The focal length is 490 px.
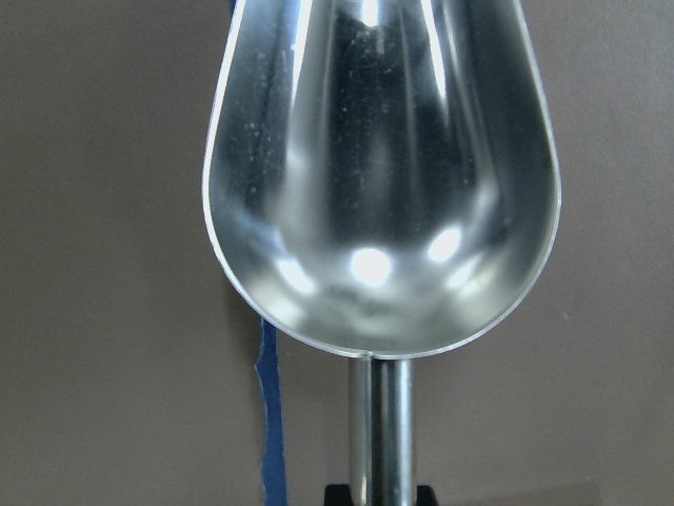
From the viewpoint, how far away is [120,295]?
18.9 cm

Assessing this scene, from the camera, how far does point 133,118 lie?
0.595 ft

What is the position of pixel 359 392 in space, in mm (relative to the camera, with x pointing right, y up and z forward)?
(5, -34, 117)

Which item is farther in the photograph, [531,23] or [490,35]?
[531,23]

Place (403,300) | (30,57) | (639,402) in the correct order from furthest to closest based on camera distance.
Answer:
1. (639,402)
2. (30,57)
3. (403,300)

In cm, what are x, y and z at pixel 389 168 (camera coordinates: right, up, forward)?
(1.6, 2.6, 15.1)

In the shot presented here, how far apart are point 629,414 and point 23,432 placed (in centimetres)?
24.5

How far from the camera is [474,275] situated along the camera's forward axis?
142 millimetres

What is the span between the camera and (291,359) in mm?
193

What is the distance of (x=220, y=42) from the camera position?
0.588 ft

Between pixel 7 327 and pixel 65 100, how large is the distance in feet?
0.30

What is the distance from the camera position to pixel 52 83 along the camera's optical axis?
179 millimetres

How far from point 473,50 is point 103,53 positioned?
13.2cm

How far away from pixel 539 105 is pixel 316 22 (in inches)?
2.99

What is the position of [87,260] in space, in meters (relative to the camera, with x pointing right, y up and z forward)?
(-0.096, -0.004, 0.187)

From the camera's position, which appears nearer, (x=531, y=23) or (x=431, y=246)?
(x=431, y=246)

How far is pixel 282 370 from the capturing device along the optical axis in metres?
0.19

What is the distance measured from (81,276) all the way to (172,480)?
8.9cm

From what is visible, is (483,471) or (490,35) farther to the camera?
(483,471)

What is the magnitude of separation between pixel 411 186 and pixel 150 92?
105 mm

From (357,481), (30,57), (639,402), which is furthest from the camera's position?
(639,402)

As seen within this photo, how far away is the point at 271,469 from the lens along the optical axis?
0.648 ft

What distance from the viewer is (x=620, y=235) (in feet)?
0.62
